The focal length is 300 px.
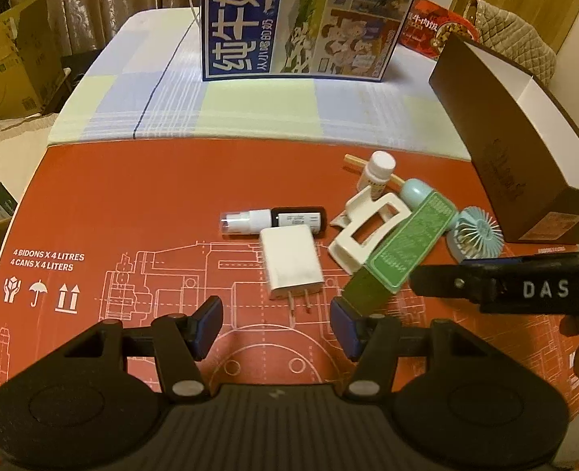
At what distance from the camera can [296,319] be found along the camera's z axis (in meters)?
0.226

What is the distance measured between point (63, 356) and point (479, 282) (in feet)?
0.586

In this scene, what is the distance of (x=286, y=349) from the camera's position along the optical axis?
21.3cm

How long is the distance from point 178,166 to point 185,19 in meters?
0.412

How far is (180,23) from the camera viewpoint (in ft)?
1.476

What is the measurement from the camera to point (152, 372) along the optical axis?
184 millimetres

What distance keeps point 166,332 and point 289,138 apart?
280 mm

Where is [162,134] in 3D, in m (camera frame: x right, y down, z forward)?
(-0.141, -0.112, 0.300)

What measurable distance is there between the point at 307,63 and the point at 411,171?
8.09 inches

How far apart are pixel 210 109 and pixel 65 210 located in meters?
0.203

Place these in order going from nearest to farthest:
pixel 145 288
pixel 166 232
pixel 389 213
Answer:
pixel 145 288 < pixel 166 232 < pixel 389 213

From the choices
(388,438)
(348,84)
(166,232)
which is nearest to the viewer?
(388,438)

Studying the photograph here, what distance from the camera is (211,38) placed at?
30.1 centimetres

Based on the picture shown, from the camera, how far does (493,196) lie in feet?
1.069

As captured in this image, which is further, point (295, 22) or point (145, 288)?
point (295, 22)

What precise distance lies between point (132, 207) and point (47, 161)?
152 mm

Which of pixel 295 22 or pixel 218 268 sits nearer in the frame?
pixel 218 268

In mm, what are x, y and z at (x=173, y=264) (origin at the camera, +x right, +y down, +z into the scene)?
(-94, 24, 232)

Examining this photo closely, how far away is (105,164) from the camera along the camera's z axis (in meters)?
0.271

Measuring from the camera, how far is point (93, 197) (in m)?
0.249

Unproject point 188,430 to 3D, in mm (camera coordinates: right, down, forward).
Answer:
(-19, 38, 47)

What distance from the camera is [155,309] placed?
0.210 metres
